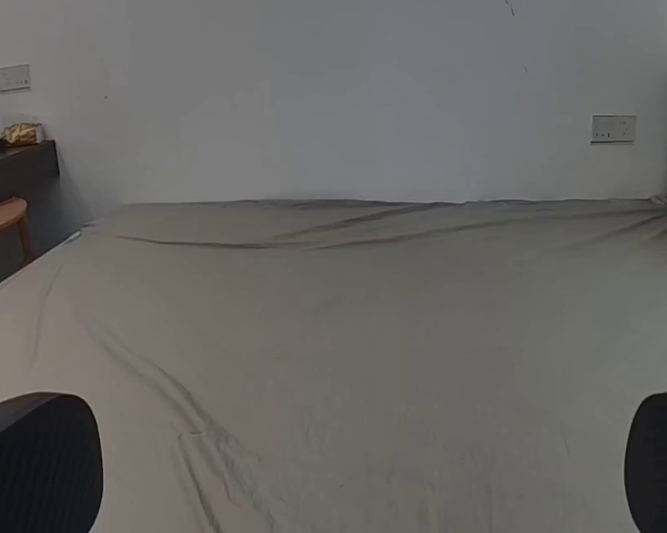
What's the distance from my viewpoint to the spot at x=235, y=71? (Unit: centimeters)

Approx. 136 centimetres.

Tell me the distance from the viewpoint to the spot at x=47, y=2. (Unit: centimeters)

Approx. 129 centimetres.

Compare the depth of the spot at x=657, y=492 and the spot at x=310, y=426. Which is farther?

The spot at x=310, y=426.

